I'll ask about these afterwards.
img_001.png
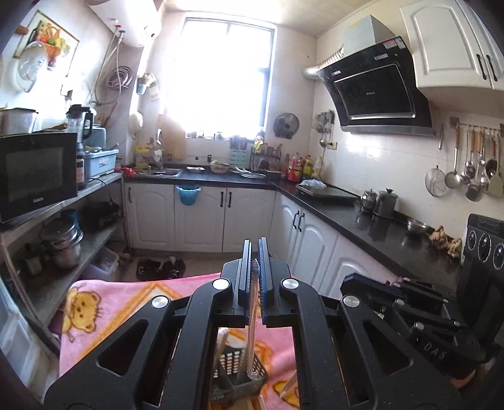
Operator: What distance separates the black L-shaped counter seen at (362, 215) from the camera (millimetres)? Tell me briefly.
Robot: 1024mm.
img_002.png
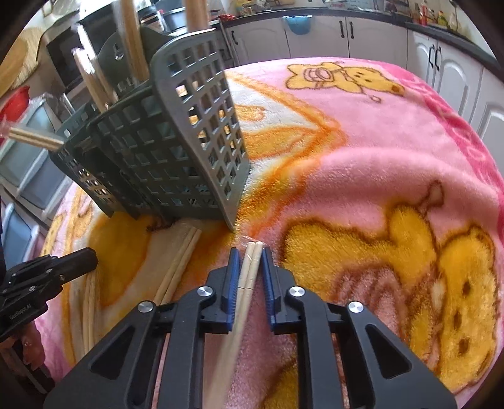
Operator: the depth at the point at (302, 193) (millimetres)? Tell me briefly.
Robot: It's 136mm away.
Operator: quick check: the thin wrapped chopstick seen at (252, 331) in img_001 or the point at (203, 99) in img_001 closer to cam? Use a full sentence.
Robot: It looks like the thin wrapped chopstick seen at (252, 331) in img_001 is nearer.
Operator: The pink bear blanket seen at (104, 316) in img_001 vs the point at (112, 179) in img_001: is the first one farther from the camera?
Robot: no
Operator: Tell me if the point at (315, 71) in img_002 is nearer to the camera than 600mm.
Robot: yes
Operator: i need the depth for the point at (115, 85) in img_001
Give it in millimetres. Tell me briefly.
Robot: I'd estimate 1115mm.
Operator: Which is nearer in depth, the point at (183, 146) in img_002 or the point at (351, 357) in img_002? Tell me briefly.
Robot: It's the point at (351, 357) in img_002.
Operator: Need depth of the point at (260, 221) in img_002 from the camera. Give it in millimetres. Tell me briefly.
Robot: 135mm, roughly.
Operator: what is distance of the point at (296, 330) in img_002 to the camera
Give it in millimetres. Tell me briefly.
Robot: I'd estimate 66mm.
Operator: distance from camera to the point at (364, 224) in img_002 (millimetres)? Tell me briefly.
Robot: About 113mm.
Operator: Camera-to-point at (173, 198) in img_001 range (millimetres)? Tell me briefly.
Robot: Somewhere near 1417mm.
